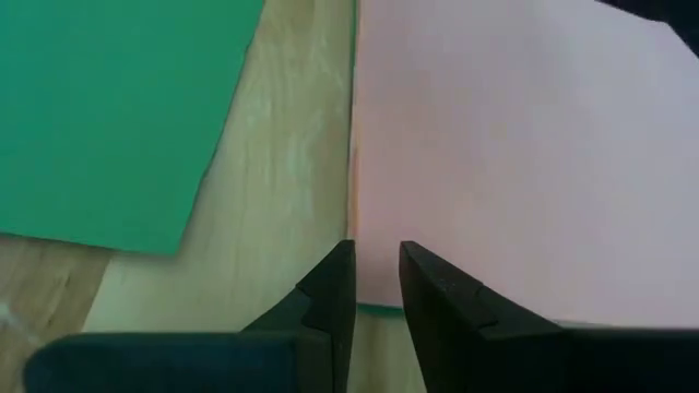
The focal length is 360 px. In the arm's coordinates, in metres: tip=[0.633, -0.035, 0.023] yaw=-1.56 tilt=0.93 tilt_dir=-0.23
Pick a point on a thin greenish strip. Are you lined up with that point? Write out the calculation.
Thin greenish strip: pixel (376, 311)
Where the gripper would land if lowered straight down: (363, 277)
Gap right in the picture ≈ 0.005 m
Gap up in the picture ≈ -0.011 m
Picture right, in the arm's axes = (cos(yaw), sin(yaw)) = (cos(-1.56), sin(-1.56)) = (0.011, -1.000)
Picture up, in the arm's axes = (-sin(yaw), cos(yaw)) = (1.000, 0.011)
Move = gap right × picture right + gap up × picture up = 0.005 × (0.011, -1.000) + (-0.011) × (1.000, 0.011) = (-0.011, -0.005) m
New position = tip + move = (0.633, -0.035) + (-0.011, -0.005) = (0.622, -0.040) m
Distance to move = √((-0.011)² + (-0.005)²) = 0.012 m
Lined up (within 0.02 m)? 0.012 < 0.02, so yes
